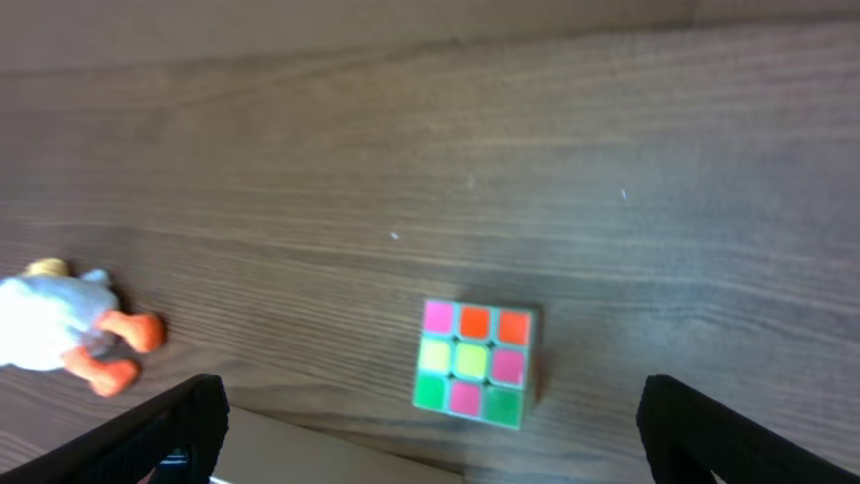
[request] Not the length, the width: how wide is the colour-tiled puzzle cube?
[reply] 5.7cm wide.
[request] How far away from the viewer does the colour-tiled puzzle cube sit?
[reply] The camera is 21.6cm from the colour-tiled puzzle cube.
